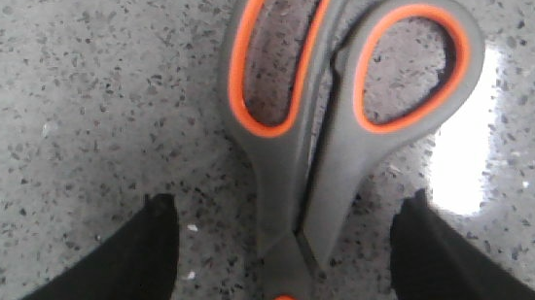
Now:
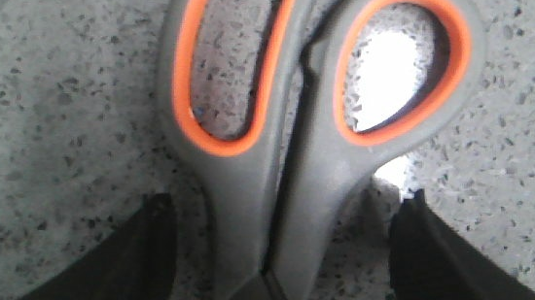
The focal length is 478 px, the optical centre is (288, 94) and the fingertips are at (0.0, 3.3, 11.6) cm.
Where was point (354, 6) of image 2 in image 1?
[372, 20]
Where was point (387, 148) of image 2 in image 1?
[397, 136]
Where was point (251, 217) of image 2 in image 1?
[286, 187]
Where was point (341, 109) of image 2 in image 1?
[361, 103]
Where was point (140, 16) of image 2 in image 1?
[208, 28]
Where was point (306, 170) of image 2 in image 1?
[330, 152]
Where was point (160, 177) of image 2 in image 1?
[219, 153]
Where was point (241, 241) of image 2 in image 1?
[278, 205]
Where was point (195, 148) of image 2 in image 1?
[244, 131]
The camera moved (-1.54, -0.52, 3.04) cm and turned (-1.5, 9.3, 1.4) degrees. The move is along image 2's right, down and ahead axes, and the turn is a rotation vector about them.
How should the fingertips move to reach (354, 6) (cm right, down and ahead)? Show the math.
In image 1: (372, 20)
Lens distortion: small
With the camera's turn undone = (372, 20) rotated by (1.5, -9.3, -1.4) degrees = (292, 7)
Disparity in x = 292 - 354 = -62 px
Pixels from centre = 292 - 288 = 4 px
Depth = (focal length * move right - pixels from centre * move ahead) / disparity = (478 * (-1.54) - 4 * 3.04) / (-62) = (-736.12 - 12.16) / (-62) = -748.28 / (-62) = 12.1 cm
Right of the camera = (x - centre x) * depth / focal length = (354 - 288) * 12.1 / 478 = 1.7 cm
Down from the camera = (y - centre y) * depth / focal length = (6 - 94) * 12.1 / 478 = -2.2 cm
From the fingertips = (right, down, depth) - fingertips = (1.7, -2.2, 12.1) - (0.0, 3.3, 11.6) = (1.7, -5.5, 0.5) cm
Between the fingers? no
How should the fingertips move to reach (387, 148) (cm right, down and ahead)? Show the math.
In image 1: (397, 136)
Lens distortion: small
With the camera's turn undone = (397, 136) rotated by (1.5, -9.3, -1.4) degrees = (318, 121)
Disparity in x = 318 - 387 = -69 px
Pixels from centre = 318 - 288 = 30 px
Depth = (focal length * move right - pixels from centre * move ahead) / disparity = (478 * (-1.54) - 30 * 3.04) / (-69) = (-736.12 - 91.2) / (-69) = -827.32 / (-69) = 12.0 cm
Right of the camera = (x - centre x) * depth / focal length = (387 - 288) * 12.0 / 478 = 2.5 cm
Down from the camera = (y - centre y) * depth / focal length = (148 - 94) * 12.0 / 478 = 1.4 cm
From the fingertips = (right, down, depth) - fingertips = (2.5, 1.4, 12.0) - (0.0, 3.3, 11.6) = (2.5, -1.9, 0.4) cm
Between the fingers? no
